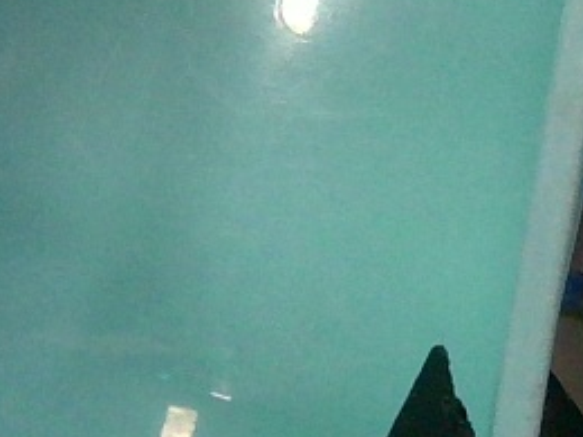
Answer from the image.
(1) If you measured straight from the point at (530, 352) to the point at (429, 267) with a ruler, what would you get? Give it in mm. Number only.
Solution: 94
(2) Please compute the straight-line distance between the point at (236, 285) and the point at (324, 157). Give it in mm. Number only.
Solution: 32
(3) Q: distance between the point at (155, 193) and the point at (205, 124)? Give it in mm. Number only.
Solution: 18
